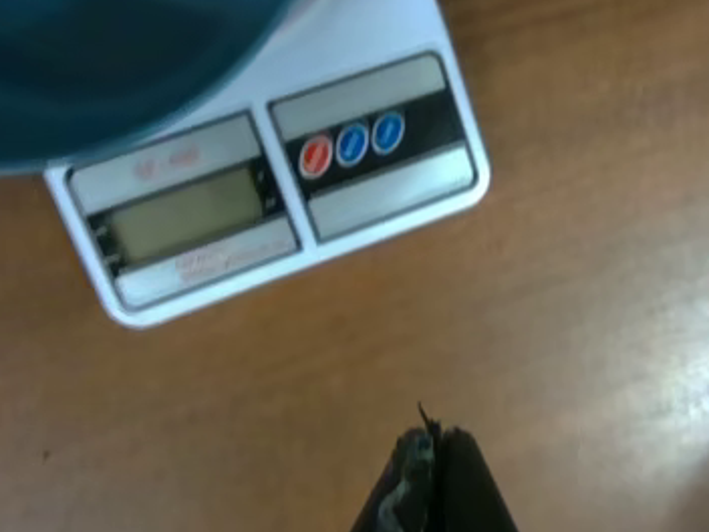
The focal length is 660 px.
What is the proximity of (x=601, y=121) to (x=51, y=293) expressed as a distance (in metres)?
0.233

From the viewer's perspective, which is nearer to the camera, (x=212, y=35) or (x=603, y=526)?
(x=212, y=35)

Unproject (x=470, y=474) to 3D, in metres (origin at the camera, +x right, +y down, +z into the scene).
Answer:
(0.014, 0.025, 0.078)

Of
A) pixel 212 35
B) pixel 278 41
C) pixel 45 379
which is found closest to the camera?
pixel 212 35

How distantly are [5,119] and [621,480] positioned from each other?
0.273 meters

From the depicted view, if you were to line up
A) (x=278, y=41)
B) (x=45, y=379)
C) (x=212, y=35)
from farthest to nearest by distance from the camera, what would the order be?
(x=45, y=379)
(x=278, y=41)
(x=212, y=35)

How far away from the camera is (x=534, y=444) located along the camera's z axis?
0.925 ft

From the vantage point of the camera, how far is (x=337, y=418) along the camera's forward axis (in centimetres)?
27.7

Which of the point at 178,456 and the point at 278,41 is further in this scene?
the point at 178,456

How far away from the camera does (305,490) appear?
0.278m

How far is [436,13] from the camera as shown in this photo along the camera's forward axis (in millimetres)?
243

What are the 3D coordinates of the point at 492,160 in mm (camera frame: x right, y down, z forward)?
(59, -45, 271)

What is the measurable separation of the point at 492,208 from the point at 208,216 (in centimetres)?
11.4

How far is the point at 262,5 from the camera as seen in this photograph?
211 millimetres

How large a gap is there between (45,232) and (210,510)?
0.126m

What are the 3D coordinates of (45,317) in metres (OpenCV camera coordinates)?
(-0.116, 0.019, 0.268)

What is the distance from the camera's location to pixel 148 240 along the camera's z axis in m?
0.249

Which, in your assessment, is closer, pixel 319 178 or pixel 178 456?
pixel 319 178

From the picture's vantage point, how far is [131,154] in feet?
0.797

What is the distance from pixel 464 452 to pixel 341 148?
178 mm

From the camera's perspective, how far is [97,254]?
0.816 ft

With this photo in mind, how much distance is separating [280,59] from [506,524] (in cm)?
20.6

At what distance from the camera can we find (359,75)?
24.2 centimetres
